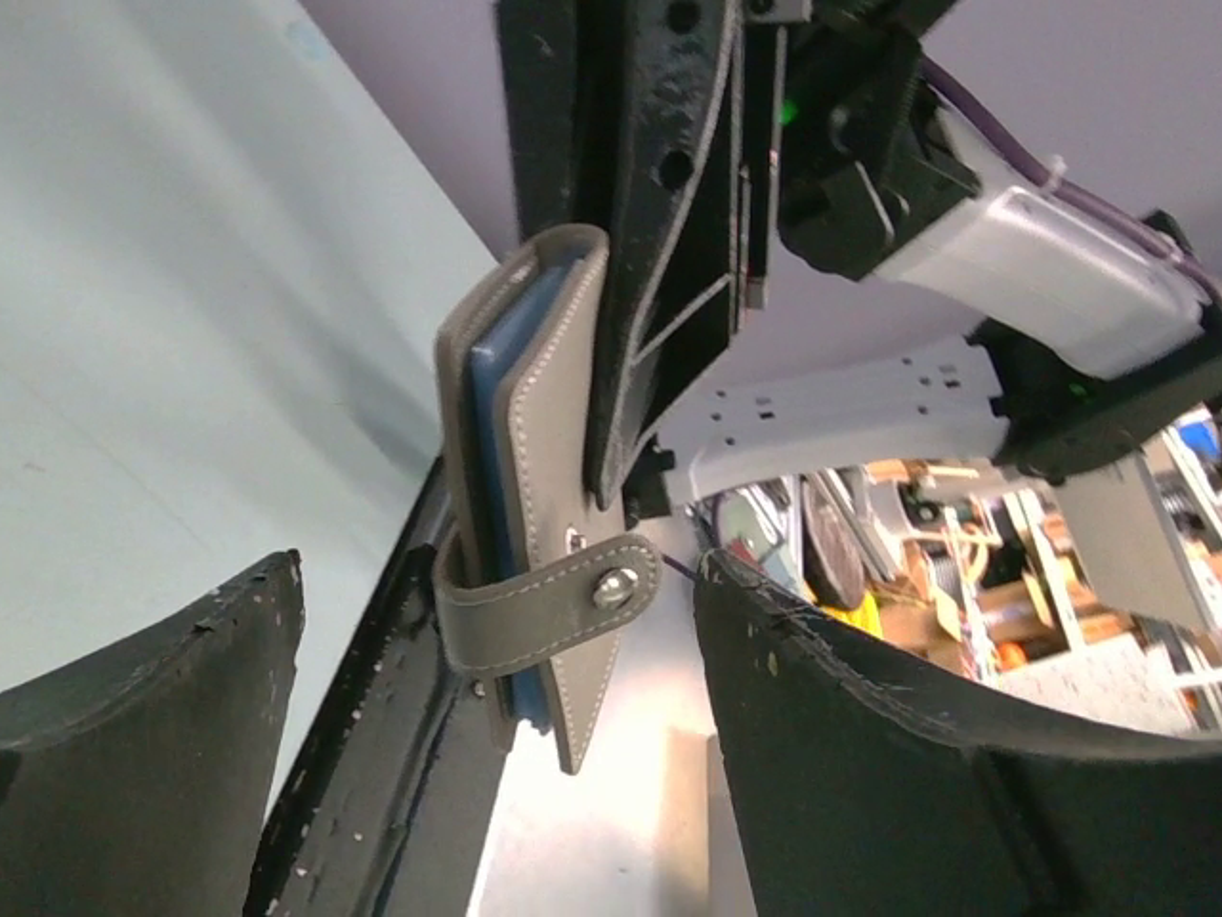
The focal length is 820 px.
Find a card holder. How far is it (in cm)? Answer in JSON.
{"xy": [547, 577], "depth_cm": 15.2}
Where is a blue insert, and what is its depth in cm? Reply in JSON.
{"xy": [495, 354], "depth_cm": 14.6}
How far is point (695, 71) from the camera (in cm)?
18.7
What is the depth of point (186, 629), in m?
0.10
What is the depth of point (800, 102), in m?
0.30
